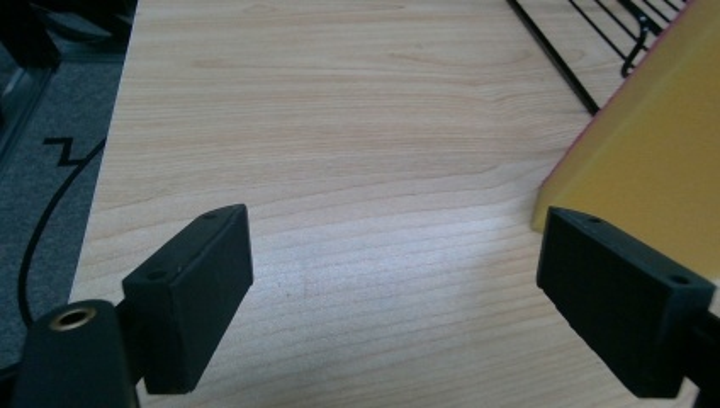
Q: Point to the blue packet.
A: Not in this picture.
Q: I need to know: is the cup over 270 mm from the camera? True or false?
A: No cup in this image.
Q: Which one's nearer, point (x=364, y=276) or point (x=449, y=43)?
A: point (x=364, y=276)
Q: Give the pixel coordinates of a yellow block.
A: (x=652, y=160)
